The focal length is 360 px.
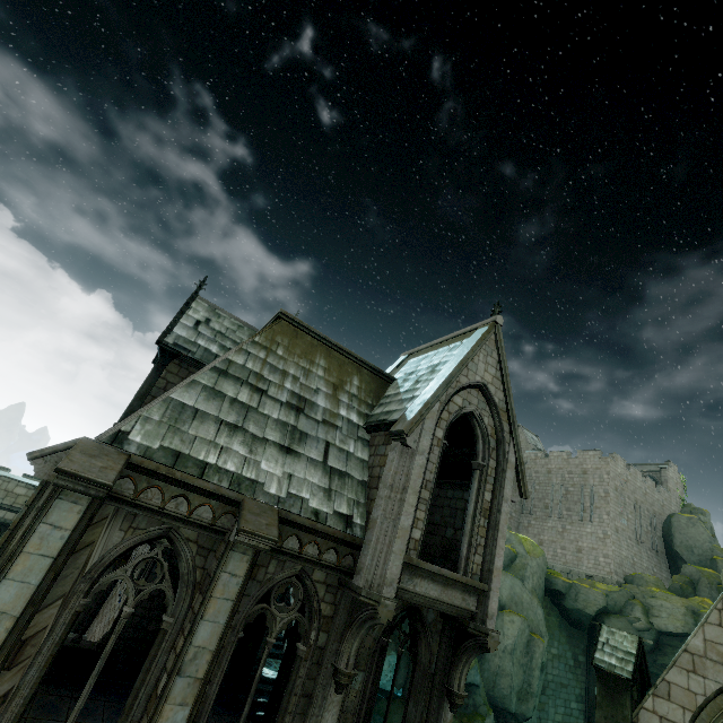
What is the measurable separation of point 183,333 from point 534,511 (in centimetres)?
4156

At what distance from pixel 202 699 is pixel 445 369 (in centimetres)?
996

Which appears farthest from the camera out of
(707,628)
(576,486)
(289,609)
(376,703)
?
(576,486)

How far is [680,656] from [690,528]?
36802 mm

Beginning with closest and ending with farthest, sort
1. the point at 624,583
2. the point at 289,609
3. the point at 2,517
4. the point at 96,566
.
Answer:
the point at 96,566 → the point at 289,609 → the point at 2,517 → the point at 624,583

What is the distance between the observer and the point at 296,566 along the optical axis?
348 inches

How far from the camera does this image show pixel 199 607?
7258 millimetres

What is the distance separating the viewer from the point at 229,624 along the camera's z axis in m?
7.48

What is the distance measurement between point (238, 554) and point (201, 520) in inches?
42.4

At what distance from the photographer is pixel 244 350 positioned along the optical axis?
35.6ft

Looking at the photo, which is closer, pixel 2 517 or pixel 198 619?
pixel 198 619

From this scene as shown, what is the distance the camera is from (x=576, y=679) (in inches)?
1112

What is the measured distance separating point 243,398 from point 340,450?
328 cm

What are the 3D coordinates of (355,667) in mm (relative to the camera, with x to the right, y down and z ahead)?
(-146, 7159, 8469)

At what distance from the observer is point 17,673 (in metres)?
6.09

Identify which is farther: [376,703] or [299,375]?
[376,703]

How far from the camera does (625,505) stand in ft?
118

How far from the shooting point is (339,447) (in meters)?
11.0

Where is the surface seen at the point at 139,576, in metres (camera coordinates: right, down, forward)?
(-7.74, 7.51, 12.61)

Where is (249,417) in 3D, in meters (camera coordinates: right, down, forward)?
(-2.99, 1.49, 9.60)

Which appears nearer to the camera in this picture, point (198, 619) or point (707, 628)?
point (198, 619)

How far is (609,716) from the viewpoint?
10.4 m

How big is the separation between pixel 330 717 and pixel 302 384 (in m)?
8.13
